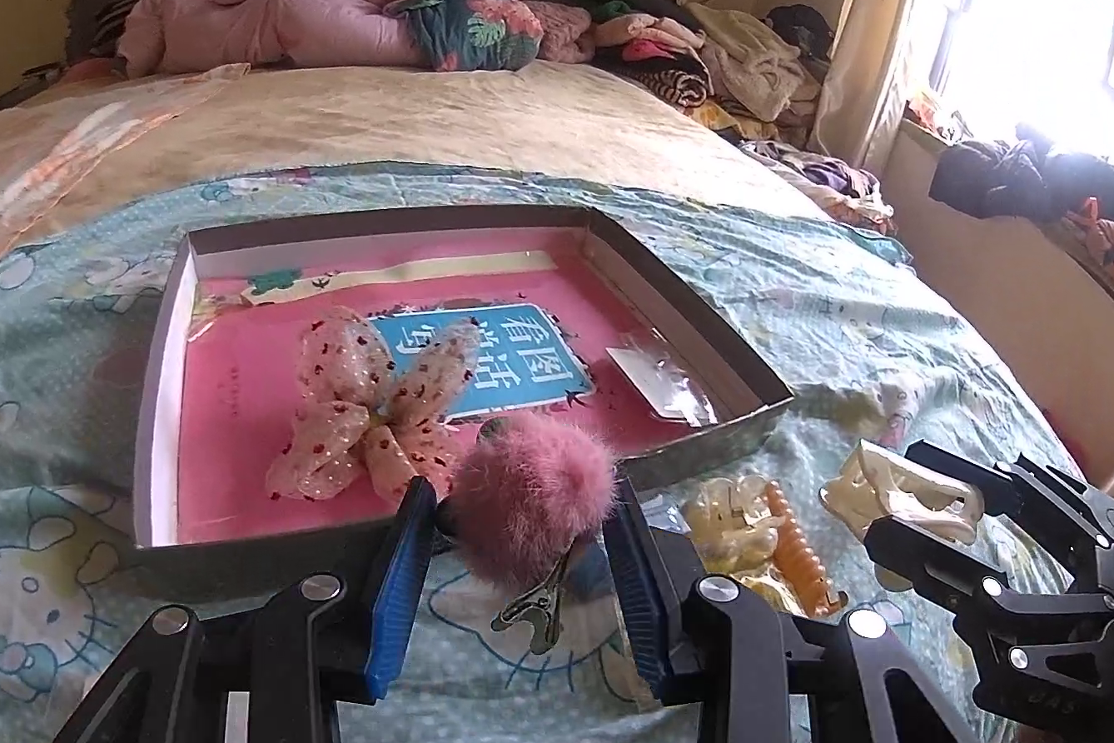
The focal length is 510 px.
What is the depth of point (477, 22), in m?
0.995
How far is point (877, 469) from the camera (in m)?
0.137
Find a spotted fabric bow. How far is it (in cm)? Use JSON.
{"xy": [368, 413], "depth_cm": 20.9}
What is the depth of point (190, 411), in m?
0.213
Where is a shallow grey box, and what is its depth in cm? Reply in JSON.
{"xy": [718, 451], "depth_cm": 23.0}
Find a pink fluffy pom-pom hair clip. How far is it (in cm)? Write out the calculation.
Location: (534, 496)
Opposite edges: (449, 495), (582, 551)
Size in the image = √((582 - 449)² + (551 - 495)²) = 144 px
Actual size ≈ 3.1 cm
Distance from the camera = focal length × actual size / size in the image = 510 × 3.1 / 144 = 11.0 cm
